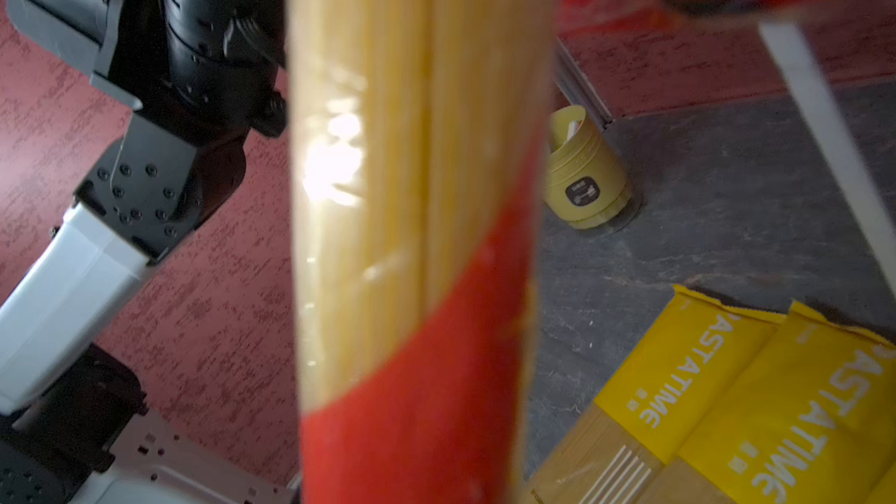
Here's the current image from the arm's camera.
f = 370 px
From the image, estimate how long the yellow package seen at column 703, row 340 really is. [cm] Number only.
13.9
Report the depth value at the yellow package seen at column 703, row 340. [cm] Number only.
32.9
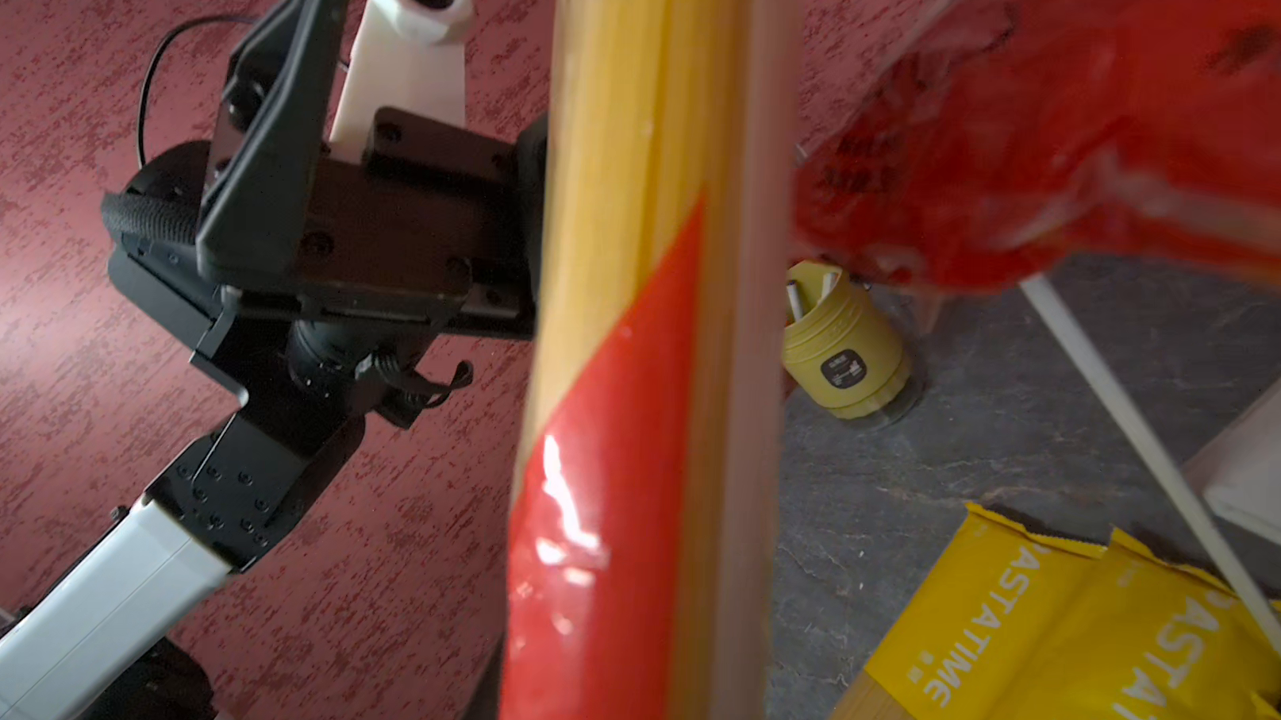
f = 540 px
From the image, estimate how long the yellow bag seen at column 965, row 636 really is. [cm] Number only.
13.9
Report the depth value at the outermost red bag seen at column 1013, row 153. [cm] Number only.
9.6
